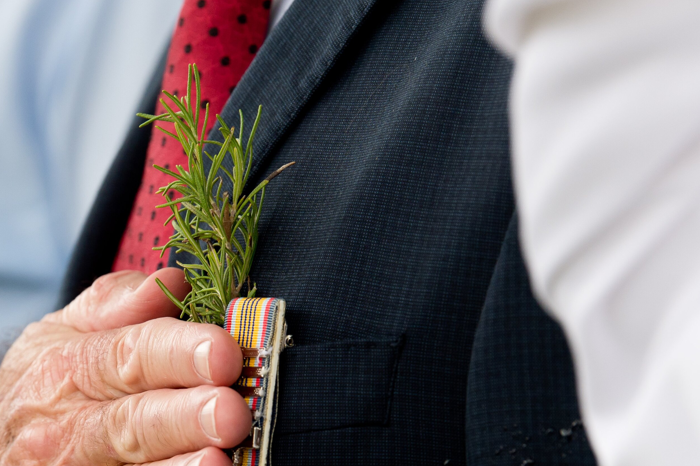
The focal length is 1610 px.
1. In three-dimensional space, how far apart are the medal ribbon at <253, 376> and the rosemary sprig at <211, 202>? Give it in cm. Leave out the unit.
5.5
2. Measure the straight-line distance from the spot at pixel <492, 440> to the spot at pixel <475, 229>. Give it in cm. Leave out the unit.
6.4
3. i need the depth for the rosemary sprig at <211, 202>
Give it in cm. Leave out the unit.
48.4
4. Which object, the medal ribbon at <253, 376> or the spot at pixel <577, 152>, has more distance to the camera?
medal ribbon at <253, 376>
5. Identify the one closer to the camera: the spot at pixel <475, 229> or the spot at pixel <669, 57>.
spot at pixel <669, 57>
6. I'd like the distance from the camera to the spot at pixel <492, 440>. Give it in cm. Leave out the unit.
43.2
